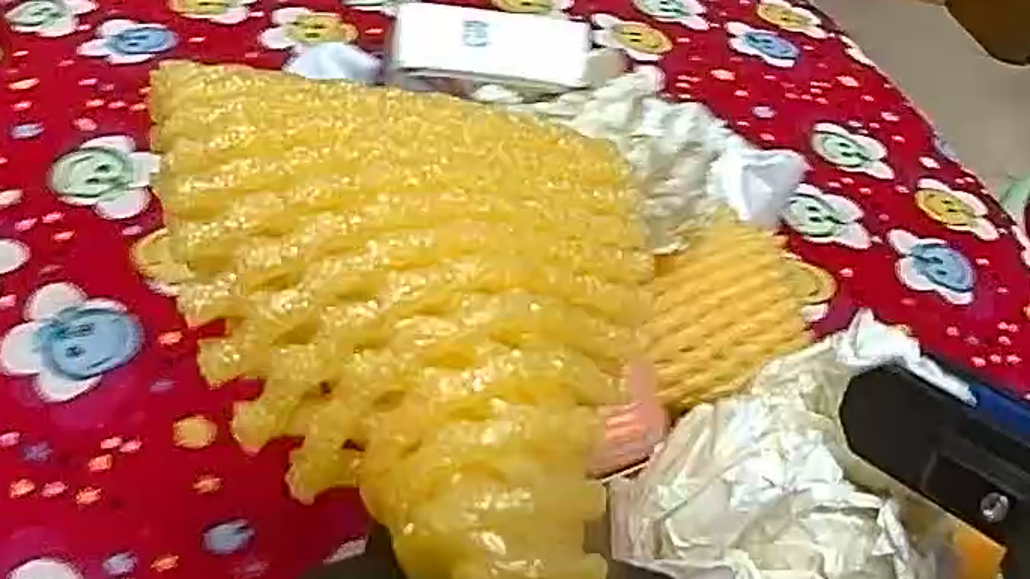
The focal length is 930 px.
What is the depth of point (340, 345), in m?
0.09
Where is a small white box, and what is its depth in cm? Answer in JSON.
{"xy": [438, 44], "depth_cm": 22.5}
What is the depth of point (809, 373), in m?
0.18
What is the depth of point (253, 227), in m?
0.10
